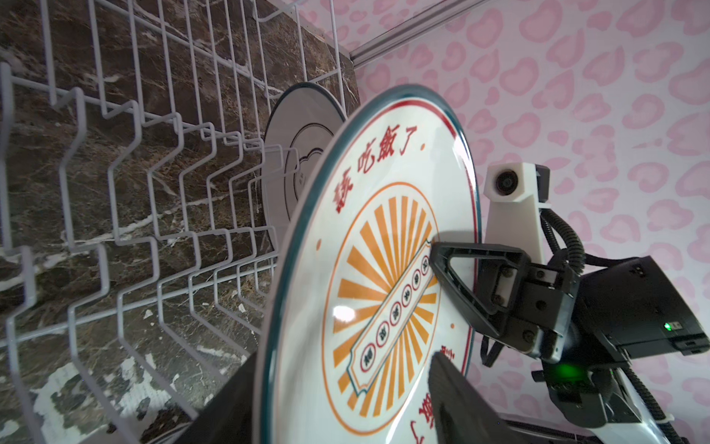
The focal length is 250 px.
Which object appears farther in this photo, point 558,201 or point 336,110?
point 558,201

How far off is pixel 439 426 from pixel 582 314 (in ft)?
0.692

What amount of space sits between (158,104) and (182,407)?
0.881 ft

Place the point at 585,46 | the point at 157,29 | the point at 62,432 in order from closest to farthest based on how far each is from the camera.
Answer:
the point at 62,432 < the point at 157,29 < the point at 585,46

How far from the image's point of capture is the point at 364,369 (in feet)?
0.401

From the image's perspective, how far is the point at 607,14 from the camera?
511 millimetres

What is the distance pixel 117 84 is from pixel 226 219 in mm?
147

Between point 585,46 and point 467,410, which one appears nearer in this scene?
point 467,410

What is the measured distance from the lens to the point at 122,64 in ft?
0.719

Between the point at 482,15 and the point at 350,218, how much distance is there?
72.4 cm

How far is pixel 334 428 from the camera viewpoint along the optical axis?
0.098m

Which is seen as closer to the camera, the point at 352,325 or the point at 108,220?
the point at 352,325

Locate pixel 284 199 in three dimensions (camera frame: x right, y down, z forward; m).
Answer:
(-0.088, -0.026, 0.313)

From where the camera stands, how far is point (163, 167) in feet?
0.785

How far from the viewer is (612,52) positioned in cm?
52.0

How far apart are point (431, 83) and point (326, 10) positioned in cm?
30.3

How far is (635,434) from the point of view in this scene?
227 mm

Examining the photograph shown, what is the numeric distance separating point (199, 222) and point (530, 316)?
0.307 meters

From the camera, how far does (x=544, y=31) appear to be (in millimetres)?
553

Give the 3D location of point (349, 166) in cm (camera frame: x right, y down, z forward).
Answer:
(-0.2, -1.7, 8.3)

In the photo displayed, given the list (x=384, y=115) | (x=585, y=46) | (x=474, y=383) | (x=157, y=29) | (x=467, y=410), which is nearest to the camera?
(x=467, y=410)

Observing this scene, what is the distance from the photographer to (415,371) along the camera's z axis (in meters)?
0.170

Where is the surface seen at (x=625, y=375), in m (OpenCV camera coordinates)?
(0.230, 0.122, 0.227)
